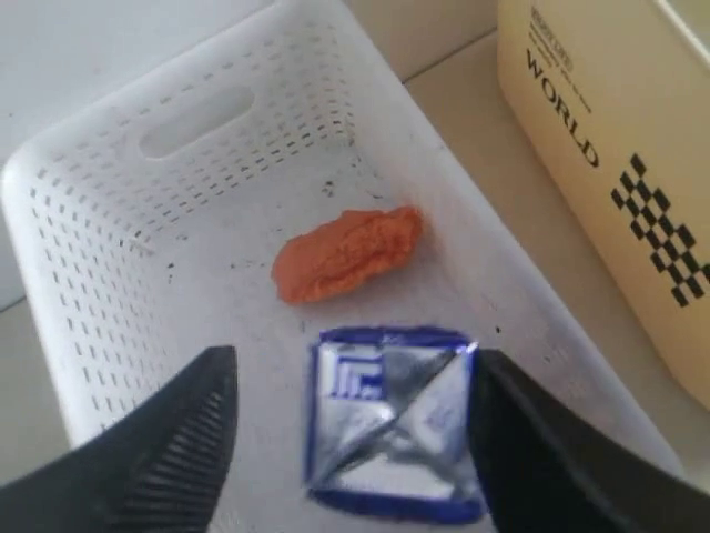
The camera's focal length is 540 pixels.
Quick one: depth of the point at (293, 419)?
A) 0.525 meters B) 0.241 meters C) 0.111 meters
Answer: B
Depth-wise, the white basket located at (100, 255) or the milk carton located at (394, 428): which comes first?
A) the milk carton B) the white basket
Answer: A
Camera-to-point at (342, 481) range?
A) 0.097 meters B) 0.137 meters C) 0.049 meters D) 0.069 meters
Answer: B
How far into the scene is the point at (226, 304), counting from the camera?
A) 0.264 meters B) 0.137 meters
Answer: A
How much deeper does the point at (16, 295) sit in the image than the point at (37, 39)?
A) 0.055 meters B) 0.029 meters C) 0.106 meters
Answer: C
Camera distance of the point at (180, 154)?
A) 0.130 meters B) 0.246 meters
Answer: B
What is the direct line distance between the milk carton located at (394, 428) and the point at (37, 39)?
A) 0.164 meters B) 0.112 meters
Answer: A
